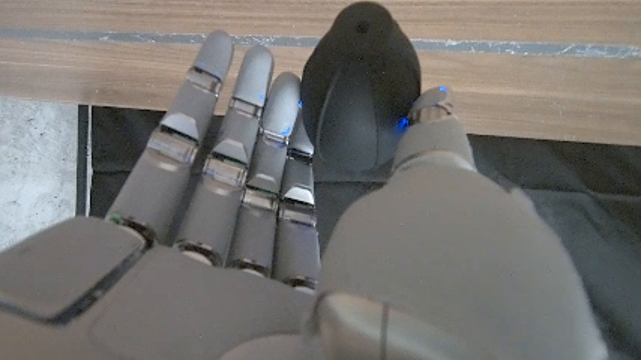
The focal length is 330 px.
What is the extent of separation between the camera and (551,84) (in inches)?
14.99

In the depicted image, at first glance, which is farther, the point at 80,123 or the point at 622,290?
the point at 80,123

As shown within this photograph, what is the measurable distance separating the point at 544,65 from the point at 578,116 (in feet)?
0.55

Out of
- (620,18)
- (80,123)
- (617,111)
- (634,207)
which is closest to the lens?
(620,18)

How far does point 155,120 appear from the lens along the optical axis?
0.61 metres

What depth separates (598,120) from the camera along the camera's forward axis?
47.1 cm

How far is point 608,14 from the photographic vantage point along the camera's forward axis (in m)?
0.27

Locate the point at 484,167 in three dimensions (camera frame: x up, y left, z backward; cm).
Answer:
(1.8, -25.7, -57.3)

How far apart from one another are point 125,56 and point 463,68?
0.37m

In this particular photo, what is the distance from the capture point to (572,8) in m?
0.26

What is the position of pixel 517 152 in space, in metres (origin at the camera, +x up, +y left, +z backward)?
(0.039, -0.305, -0.571)

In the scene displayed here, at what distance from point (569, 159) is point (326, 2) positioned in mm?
493

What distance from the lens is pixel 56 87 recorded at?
49.4cm

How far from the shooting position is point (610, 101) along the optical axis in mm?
409

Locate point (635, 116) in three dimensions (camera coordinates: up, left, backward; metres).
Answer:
(0.069, -0.369, -0.448)

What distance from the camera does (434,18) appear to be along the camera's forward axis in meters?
0.28

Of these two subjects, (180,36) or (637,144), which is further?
(637,144)

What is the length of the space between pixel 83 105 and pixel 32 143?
0.13 m

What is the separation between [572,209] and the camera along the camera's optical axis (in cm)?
55.9

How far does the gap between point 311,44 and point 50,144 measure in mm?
678

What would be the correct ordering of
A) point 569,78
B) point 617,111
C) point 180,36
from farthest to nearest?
point 617,111
point 569,78
point 180,36

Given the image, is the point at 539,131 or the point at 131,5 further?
the point at 539,131

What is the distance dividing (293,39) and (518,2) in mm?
174
